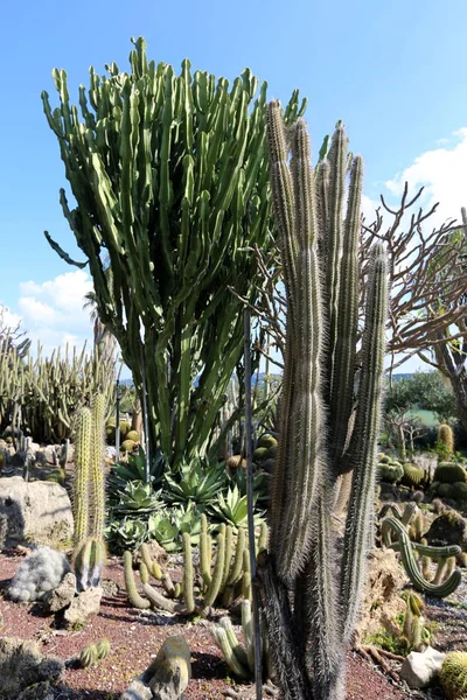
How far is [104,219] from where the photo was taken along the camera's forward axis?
598 cm

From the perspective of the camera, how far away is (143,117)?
6180 mm

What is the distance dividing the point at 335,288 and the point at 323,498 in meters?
1.07

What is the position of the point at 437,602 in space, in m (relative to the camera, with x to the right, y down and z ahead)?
(1.82, 2.26, 4.72)

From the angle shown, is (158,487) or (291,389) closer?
(291,389)

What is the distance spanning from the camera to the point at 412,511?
592 centimetres

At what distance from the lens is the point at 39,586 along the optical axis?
159 inches

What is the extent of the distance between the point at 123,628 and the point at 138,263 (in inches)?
146

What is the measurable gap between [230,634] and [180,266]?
401cm

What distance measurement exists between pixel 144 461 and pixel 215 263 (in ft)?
8.44

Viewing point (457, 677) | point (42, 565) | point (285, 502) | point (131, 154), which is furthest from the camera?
point (131, 154)

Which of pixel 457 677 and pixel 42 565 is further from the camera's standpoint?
pixel 42 565

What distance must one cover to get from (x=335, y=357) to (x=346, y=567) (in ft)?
3.31

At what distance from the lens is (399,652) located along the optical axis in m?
3.70

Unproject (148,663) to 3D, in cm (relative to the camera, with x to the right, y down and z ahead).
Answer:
(-52, 191, 322)

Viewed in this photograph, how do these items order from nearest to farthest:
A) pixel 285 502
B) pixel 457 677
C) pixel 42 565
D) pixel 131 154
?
pixel 285 502, pixel 457 677, pixel 42 565, pixel 131 154

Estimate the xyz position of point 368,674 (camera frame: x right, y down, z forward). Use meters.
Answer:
(0.84, 2.03, 3.30)

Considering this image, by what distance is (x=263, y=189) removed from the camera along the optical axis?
6.66 m

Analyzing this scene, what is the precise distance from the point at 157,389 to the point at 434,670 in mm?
4222

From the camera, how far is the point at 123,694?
101 inches

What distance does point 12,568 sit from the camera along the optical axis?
474cm

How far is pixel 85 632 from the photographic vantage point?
358 cm

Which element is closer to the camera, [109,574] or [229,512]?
[109,574]
